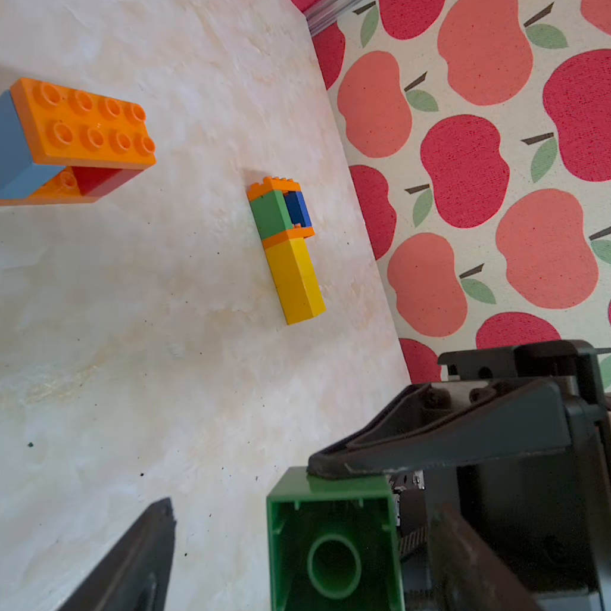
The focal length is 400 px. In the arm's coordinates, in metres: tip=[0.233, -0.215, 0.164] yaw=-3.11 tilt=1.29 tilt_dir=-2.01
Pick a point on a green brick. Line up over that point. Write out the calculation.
Green brick: at (334, 557)
Going straight down, the gripper lands at: (284, 518)
Error right in the picture ≈ 0.013 m
Error up in the picture ≈ -0.007 m
Picture right, in the arm's axes = (cos(yaw), sin(yaw)) = (cos(-3.11), sin(-3.11)) = (-1.000, -0.032)
Picture up, in the arm's axes = (-sin(yaw), cos(yaw)) = (0.032, -1.000)
Move = error right · picture right + error up · picture up = 0.013 · (-1.000, -0.032) + (-0.007) · (0.032, -1.000) = (-0.013, 0.007) m
Target = tip + move = (0.233, -0.215) + (-0.013, 0.007) = (0.220, -0.208) m
Length of the move = √((-0.013)² + 0.007²) = 0.015 m
Already lined up (within 0.02 m)? 0.015 < 0.02, so yes
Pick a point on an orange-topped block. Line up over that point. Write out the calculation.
Orange-topped block: at (80, 128)
Going straight down, the gripper lands at: (284, 518)
Error right in the picture ≈ -0.045 m
Error up in the picture ≈ 0.152 m
Picture right, in the arm's axes = (cos(yaw), sin(yaw)) = (cos(-3.11), sin(-3.11)) = (-1.000, -0.032)
Picture up, in the arm's axes = (-sin(yaw), cos(yaw)) = (0.032, -1.000)
Move = error right · picture right + error up · picture up = -0.045 · (-1.000, -0.032) + 0.152 · (0.032, -1.000) = (0.050, -0.151) m
Target = tip + move = (0.233, -0.215) + (0.050, -0.151) = (0.283, -0.366) m
Length of the move = √(0.050² + (-0.151)²) = 0.159 m
Already lined up (within 0.02 m)? 0.159 ≥ 0.02, so no
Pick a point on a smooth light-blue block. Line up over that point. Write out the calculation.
Smooth light-blue block: at (13, 175)
Going straight down, the gripper lands at: (284, 518)
Error right in the picture ≈ -0.054 m
Error up in the picture ≈ 0.131 m
Picture right, in the arm's axes = (cos(yaw), sin(yaw)) = (cos(-3.11), sin(-3.11)) = (-1.000, -0.032)
Picture up, in the arm's axes = (-sin(yaw), cos(yaw)) = (0.032, -1.000)
Move = error right · picture right + error up · picture up = -0.054 · (-1.000, -0.032) + 0.131 · (0.032, -1.000) = (0.058, -0.129) m
Target = tip + move = (0.233, -0.215) + (0.058, -0.129) = (0.291, -0.344) m
Length of the move = √(0.058² + (-0.129)²) = 0.141 m
Already lined up (within 0.02 m)? 0.141 ≥ 0.02, so no
